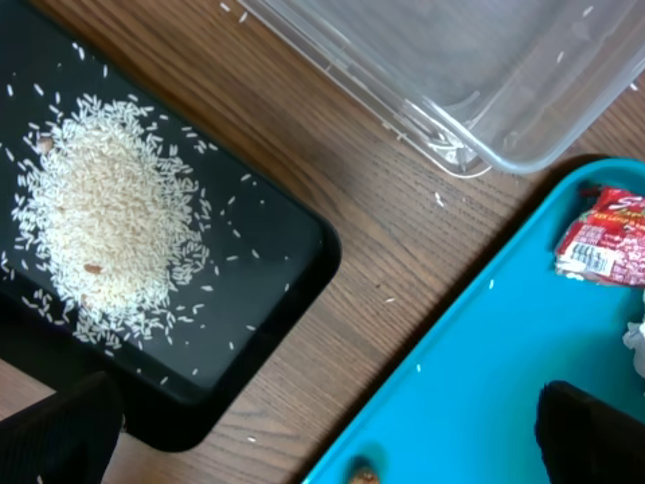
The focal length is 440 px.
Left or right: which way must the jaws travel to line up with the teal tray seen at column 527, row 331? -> For the teal tray seen at column 527, row 331, it's right.
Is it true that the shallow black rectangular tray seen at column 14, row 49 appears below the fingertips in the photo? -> No.
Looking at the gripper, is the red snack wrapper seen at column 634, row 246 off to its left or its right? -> The answer is right.
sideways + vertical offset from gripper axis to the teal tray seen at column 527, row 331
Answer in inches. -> The sideways and vertical offset from the gripper's axis to the teal tray seen at column 527, row 331 is 5.5 inches right and 4.7 inches down.
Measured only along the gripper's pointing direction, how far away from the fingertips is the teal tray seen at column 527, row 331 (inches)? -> It's 7.1 inches.
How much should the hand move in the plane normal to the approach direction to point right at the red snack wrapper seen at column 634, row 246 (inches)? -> To center the red snack wrapper seen at column 634, row 246 on the tool axis, the gripper moves 7.5 inches right and 1.9 inches down.
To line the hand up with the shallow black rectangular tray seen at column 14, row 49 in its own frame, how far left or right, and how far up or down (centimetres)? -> It's 18.7 centimetres left and 6.3 centimetres up in the gripper's frame.
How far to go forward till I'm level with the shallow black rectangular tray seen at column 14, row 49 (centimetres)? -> Around 20.9 centimetres to go.
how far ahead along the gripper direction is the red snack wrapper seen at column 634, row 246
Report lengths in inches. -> Something like 6.8 inches.
